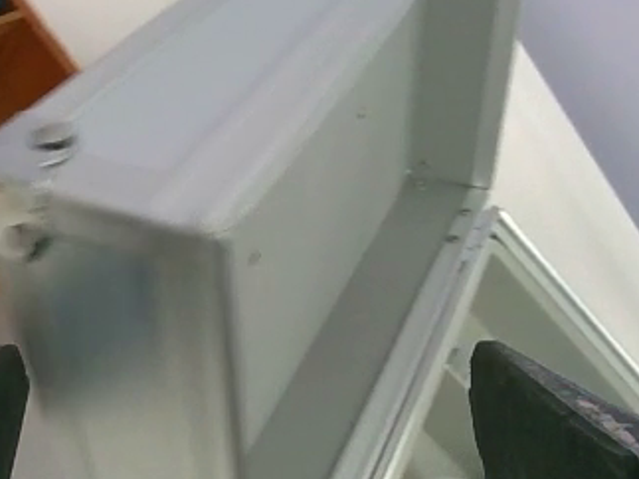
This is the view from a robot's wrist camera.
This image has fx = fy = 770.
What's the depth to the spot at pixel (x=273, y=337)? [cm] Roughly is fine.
24 centimetres.
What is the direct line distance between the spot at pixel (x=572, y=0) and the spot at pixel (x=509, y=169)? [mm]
249 millimetres.
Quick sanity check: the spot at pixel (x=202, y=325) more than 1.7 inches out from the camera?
Yes.
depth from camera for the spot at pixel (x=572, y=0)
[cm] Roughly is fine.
79 centimetres.
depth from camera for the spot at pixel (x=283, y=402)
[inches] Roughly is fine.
10 inches.
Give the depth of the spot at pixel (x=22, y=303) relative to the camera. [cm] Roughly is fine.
12 centimetres.
